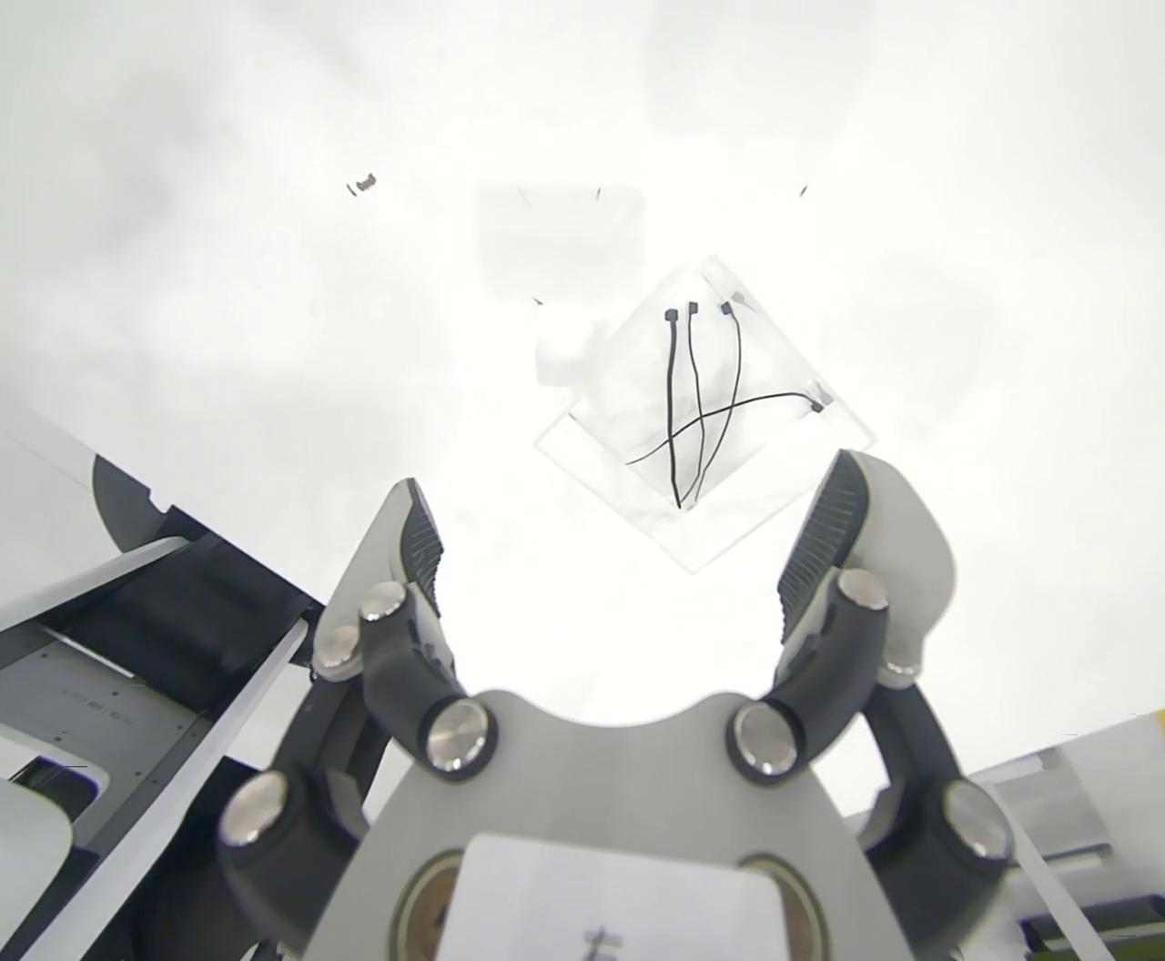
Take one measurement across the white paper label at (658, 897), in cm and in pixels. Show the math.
Physical span ~ 3.5 cm
Edge pixels: (453, 897), (780, 897)
Span in the image = 780 - 453 = 327 px
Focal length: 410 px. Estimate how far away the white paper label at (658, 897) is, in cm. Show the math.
Depth = focal length * physical span / span in the image = 410 * 3.5 / 327 = 4.4 cm
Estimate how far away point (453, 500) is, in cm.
22.1
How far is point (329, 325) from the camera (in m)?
0.183
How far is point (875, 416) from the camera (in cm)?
18.8
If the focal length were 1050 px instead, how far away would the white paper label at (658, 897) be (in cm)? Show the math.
Depth = focal length * physical span / span in the image = 1050 * 3.5 / 327 = 11.2 cm
